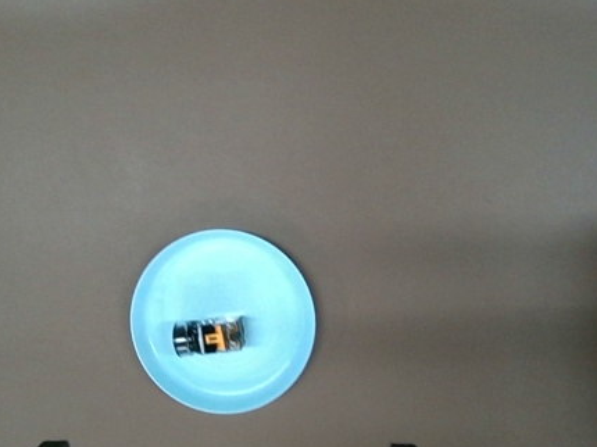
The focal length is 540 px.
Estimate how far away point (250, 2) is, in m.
0.521
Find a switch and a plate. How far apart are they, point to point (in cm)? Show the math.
Switch: at (210, 338), depth ~ 51.8 cm
Plate: at (274, 288), depth ~ 53.9 cm
Offset across the image ~ 7.8 cm
Depth offset = 53.9 - 51.8 = 2.1 cm
Total distance = sqrt(offset across the image**2 + depth offset**2) = sqrt(7.8**2 + 2.1**2) = 8.1 cm
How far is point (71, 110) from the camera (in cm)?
54.5
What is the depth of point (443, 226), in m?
0.525
